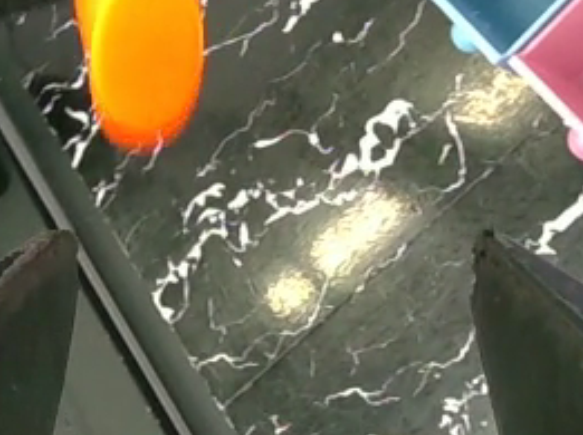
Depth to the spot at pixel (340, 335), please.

about 47.9 cm

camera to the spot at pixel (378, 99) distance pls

about 46.8 cm

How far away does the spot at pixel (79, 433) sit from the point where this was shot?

about 57.5 cm

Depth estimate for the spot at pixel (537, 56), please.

about 36.1 cm

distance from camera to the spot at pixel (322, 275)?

about 48.5 cm

